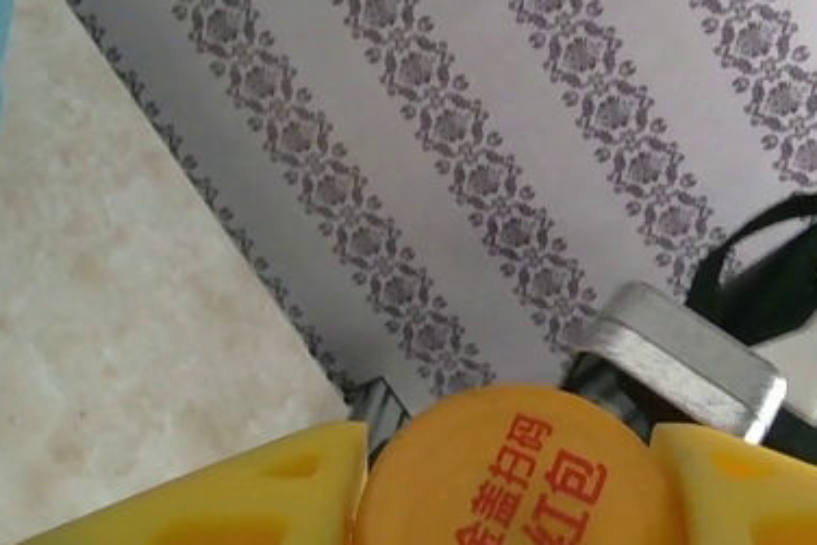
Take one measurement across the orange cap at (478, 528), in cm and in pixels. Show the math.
Physical size ≈ 2.9 cm
Edge pixels: (355, 528), (679, 528)
Size in pixels = 679 − 355 = 324 px
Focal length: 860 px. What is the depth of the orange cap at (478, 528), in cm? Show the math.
Distance = focal length × physical size ÷ size in pixels = 860 × 2.9 ÷ 324 = 7.7 cm
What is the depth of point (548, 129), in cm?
76.7
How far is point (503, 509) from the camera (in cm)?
7.7
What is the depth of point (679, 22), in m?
0.725
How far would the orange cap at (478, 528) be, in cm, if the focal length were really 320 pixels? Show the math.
Distance = focal length × physical size ÷ size in pixels = 320 × 2.9 ÷ 324 = 2.9 cm
